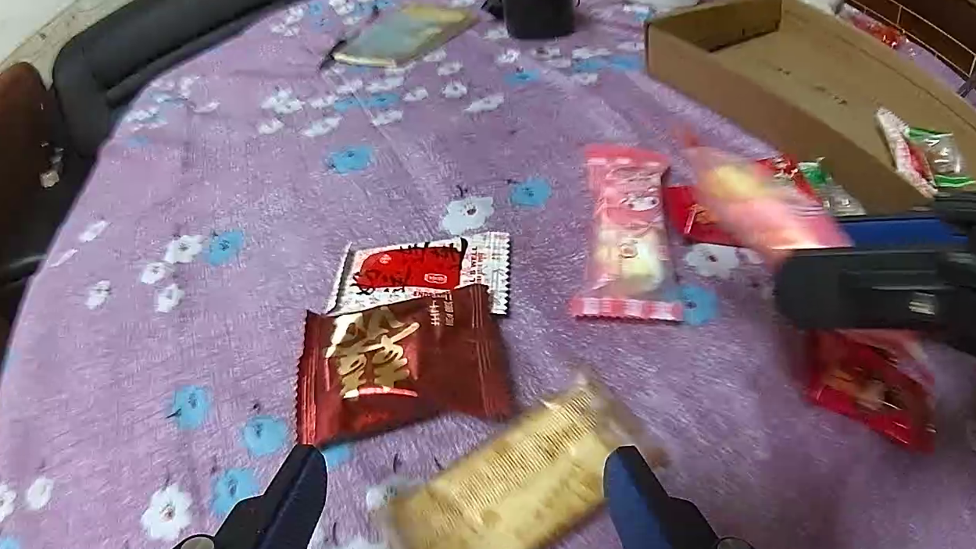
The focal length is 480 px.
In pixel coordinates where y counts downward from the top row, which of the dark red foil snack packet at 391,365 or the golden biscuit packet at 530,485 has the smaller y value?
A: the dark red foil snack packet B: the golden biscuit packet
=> A
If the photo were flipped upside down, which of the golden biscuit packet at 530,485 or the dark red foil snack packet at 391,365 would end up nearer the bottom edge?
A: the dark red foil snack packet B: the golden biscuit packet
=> A
